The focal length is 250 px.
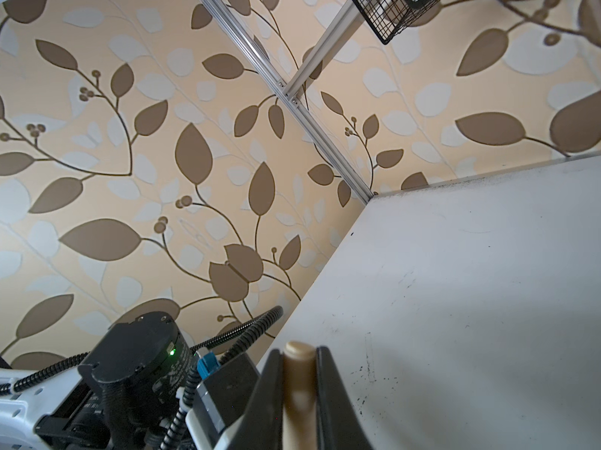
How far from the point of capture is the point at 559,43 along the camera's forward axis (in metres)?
0.348

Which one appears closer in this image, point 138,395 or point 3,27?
point 138,395

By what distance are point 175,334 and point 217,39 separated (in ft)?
2.613

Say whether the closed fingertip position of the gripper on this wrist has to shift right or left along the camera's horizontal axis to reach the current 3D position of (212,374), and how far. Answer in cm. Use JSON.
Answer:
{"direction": "left", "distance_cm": 4.5}

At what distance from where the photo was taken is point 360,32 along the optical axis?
1.685 ft

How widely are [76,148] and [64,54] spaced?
20.3 centimetres

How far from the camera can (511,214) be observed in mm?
422

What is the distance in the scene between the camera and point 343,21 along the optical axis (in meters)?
0.492

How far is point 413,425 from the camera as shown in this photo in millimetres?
322

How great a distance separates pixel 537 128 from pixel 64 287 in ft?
3.273

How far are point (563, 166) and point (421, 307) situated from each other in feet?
1.035

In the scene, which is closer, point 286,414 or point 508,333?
point 286,414

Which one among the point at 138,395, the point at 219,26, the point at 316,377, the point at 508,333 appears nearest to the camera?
the point at 316,377

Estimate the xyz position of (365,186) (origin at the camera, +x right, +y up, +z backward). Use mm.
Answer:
(228, 127, -880)

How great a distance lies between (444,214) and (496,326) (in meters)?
0.262

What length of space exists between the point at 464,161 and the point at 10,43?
1025mm

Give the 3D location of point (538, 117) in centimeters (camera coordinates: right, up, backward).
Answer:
(40.2, 17.1, -42.4)

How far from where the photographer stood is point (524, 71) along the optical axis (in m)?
0.394

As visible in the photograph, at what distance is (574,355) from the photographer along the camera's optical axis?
260 millimetres

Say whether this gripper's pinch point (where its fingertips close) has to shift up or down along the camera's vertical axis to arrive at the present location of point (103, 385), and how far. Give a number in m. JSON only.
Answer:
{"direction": "down", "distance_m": 0.052}

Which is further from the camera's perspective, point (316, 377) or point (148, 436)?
point (148, 436)

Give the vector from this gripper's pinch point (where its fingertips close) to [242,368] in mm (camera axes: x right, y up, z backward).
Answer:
(-30, -26, -45)

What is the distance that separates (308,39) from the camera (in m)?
0.608

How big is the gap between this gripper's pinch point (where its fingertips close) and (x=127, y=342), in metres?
0.168

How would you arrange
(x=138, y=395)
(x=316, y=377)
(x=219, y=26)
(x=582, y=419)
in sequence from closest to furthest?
(x=316, y=377) < (x=138, y=395) < (x=582, y=419) < (x=219, y=26)

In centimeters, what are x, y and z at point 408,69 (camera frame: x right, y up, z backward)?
(21.9, 29.6, -50.6)

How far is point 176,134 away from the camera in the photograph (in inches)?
26.39
